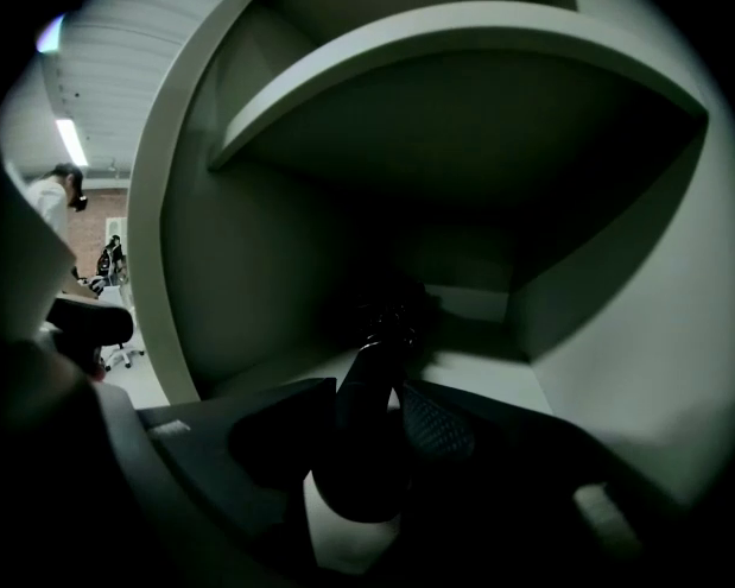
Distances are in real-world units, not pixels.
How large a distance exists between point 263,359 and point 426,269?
0.33m

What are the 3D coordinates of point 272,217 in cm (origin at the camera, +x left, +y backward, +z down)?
(9.6, -16.1, -7.7)

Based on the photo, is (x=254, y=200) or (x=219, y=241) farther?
(x=254, y=200)

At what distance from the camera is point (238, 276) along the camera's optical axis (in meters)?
0.14

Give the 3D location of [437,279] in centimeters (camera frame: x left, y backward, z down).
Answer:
(-14.6, -35.8, -2.9)

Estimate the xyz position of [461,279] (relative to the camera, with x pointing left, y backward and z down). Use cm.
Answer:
(-18.8, -33.5, -2.8)

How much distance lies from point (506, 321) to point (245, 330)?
406mm

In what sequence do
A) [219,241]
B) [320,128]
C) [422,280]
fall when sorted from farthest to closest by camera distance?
[422,280]
[219,241]
[320,128]

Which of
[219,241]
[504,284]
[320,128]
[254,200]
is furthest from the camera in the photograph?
[504,284]

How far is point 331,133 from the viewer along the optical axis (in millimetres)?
98

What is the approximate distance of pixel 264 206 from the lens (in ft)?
0.49

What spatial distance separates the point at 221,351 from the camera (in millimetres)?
129

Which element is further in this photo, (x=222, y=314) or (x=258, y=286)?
(x=258, y=286)

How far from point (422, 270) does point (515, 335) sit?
216mm

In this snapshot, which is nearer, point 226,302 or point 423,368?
point 226,302

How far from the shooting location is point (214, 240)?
0.377ft

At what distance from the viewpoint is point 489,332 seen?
271mm

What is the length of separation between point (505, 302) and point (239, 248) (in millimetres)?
416

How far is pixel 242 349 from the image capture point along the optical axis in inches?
5.85

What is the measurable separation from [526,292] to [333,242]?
0.30 metres

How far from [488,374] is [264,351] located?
0.24 m

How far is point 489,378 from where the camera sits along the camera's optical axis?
0.16m

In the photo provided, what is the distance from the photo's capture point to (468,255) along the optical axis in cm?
31.9
